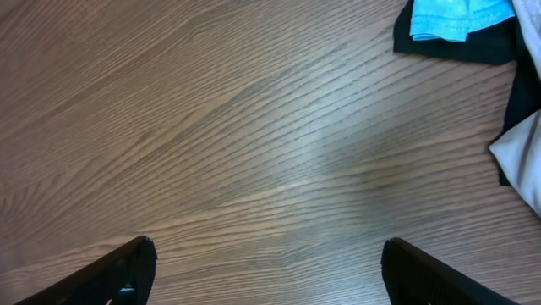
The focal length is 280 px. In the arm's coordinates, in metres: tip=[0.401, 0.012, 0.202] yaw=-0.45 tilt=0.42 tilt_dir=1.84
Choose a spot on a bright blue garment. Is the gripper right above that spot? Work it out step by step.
Bright blue garment: at (445, 19)
Going straight down, the gripper lands at: (324, 162)
Error right in the picture ~ 0.098 m
Error up in the picture ~ 0.130 m
Picture right, in the arm's axes = (cos(yaw), sin(yaw)) = (cos(-0.45), sin(-0.45)) = (0.900, -0.435)
Picture up, in the arm's axes = (-sin(yaw), cos(yaw)) = (0.435, 0.900)
Move = error right * picture right + error up * picture up = 0.098 * (0.900, -0.435) + 0.130 * (0.435, 0.900) = (0.145, 0.074) m
New position = tip + move = (0.401, 0.012) + (0.145, 0.074) = (0.546, 0.086) m
Distance to move = sqrt(0.145**2 + 0.074**2) = 0.163 m
Lined up (within 0.02 m)? 0.163 >= 0.02, so no
